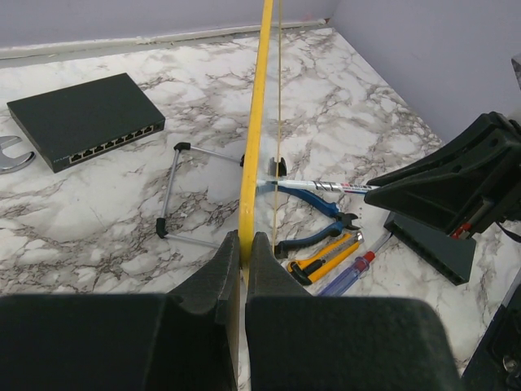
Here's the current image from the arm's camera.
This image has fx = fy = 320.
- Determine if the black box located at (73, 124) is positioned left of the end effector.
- yes
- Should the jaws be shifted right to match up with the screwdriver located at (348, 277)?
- yes
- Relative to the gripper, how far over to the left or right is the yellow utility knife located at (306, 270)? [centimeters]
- From here, 6 cm right.
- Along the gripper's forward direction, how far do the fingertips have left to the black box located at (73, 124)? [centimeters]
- Estimated 25 cm.
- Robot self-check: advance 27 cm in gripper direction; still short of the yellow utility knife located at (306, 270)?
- no
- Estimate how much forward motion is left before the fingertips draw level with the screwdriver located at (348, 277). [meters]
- About 0.12 m, forward only.
